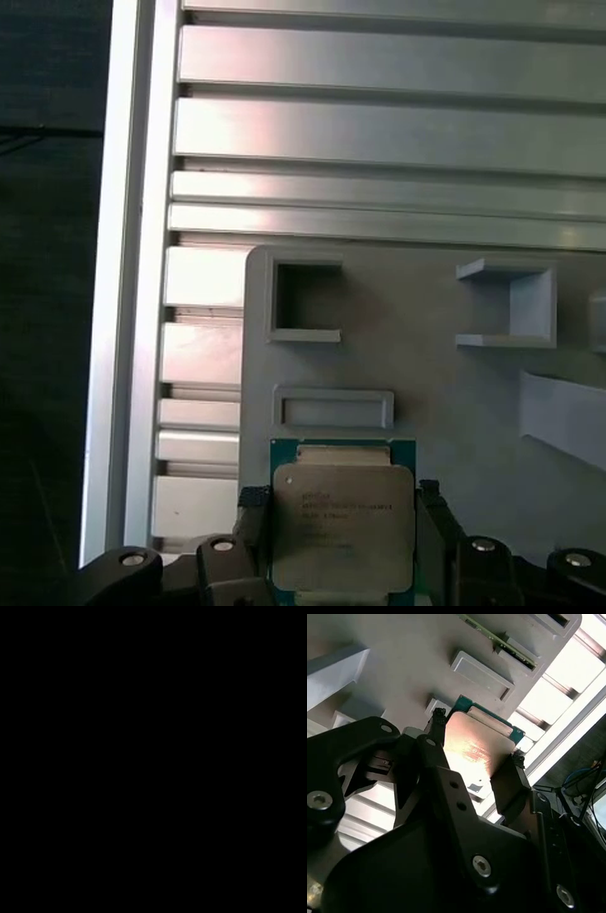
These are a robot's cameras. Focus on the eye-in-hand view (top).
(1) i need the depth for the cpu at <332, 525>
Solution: That's 14.8 cm.
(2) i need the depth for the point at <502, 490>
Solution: That's 24.9 cm.
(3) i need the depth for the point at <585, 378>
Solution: That's 25.1 cm.
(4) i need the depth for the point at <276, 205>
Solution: That's 26.7 cm.
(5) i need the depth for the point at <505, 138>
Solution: That's 26.4 cm.
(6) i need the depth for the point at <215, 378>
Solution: That's 26.2 cm.
